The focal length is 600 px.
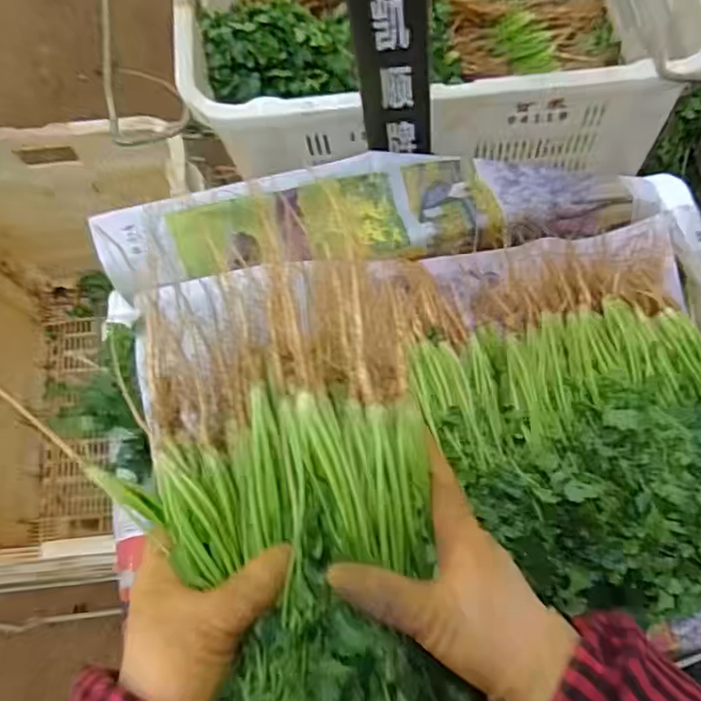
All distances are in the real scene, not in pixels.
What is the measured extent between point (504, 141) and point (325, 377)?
2.084 ft

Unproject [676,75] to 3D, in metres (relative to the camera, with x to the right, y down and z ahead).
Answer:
(0.412, -0.335, 0.776)

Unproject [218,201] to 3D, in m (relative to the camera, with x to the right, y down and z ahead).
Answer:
(-0.117, -0.130, 0.620)

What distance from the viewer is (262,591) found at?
0.30 meters

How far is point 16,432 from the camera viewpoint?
3.820 ft

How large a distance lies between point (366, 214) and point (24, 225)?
0.79m

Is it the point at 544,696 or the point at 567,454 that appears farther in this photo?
the point at 567,454

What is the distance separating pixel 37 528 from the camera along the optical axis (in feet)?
3.79

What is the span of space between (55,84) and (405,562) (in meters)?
1.78

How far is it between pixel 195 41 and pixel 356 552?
77.8cm

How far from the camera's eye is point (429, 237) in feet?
2.04

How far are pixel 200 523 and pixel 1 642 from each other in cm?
123.6

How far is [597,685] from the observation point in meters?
0.24

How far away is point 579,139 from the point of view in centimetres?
87.9

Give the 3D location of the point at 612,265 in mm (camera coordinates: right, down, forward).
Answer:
(281, -87, 635)

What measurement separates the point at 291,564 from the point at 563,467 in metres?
0.26

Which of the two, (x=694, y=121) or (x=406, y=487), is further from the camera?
(x=694, y=121)

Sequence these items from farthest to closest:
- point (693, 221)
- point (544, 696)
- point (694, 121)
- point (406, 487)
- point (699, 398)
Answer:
point (694, 121) → point (693, 221) → point (699, 398) → point (406, 487) → point (544, 696)

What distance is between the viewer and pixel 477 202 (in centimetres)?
62.8

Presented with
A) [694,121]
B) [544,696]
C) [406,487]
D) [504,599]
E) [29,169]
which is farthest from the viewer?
[694,121]

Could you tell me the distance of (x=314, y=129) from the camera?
2.817 ft

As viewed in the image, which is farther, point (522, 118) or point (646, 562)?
point (522, 118)

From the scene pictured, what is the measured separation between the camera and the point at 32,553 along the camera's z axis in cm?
79.5
